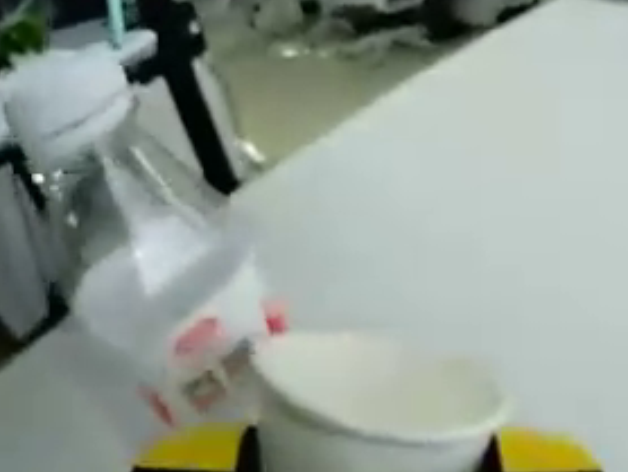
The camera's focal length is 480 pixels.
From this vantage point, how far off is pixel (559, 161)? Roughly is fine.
About 31 centimeters.
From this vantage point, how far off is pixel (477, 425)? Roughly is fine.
About 8 centimeters.
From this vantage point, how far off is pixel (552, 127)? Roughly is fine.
About 35 centimeters.
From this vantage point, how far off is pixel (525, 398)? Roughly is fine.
About 19 centimeters.
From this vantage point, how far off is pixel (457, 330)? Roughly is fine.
About 23 centimeters.
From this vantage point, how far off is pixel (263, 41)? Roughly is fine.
About 396 centimeters.
